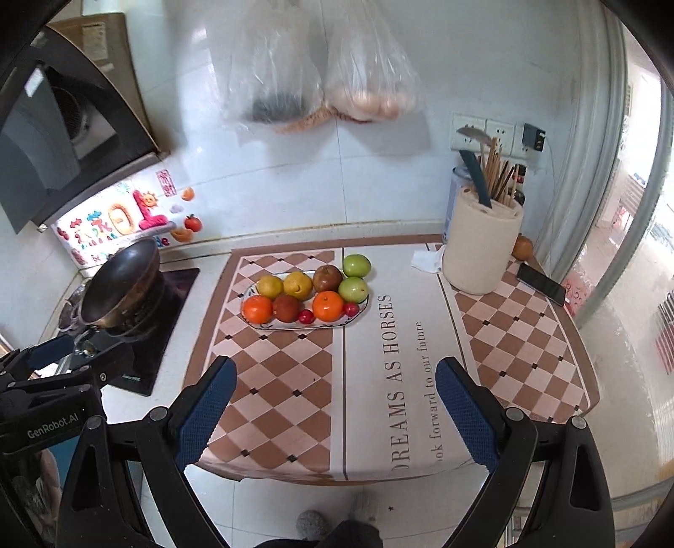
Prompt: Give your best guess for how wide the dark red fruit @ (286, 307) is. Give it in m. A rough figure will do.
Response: 0.06 meters

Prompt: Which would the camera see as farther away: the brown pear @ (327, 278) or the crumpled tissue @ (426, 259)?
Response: the crumpled tissue

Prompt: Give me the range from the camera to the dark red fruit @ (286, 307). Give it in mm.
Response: 500 millimeters

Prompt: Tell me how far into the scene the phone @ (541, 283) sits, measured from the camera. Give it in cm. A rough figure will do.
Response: 52 centimeters

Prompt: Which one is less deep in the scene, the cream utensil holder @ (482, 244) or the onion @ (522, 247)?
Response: the cream utensil holder

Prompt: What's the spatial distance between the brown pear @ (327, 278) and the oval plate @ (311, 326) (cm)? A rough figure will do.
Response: 10 centimeters

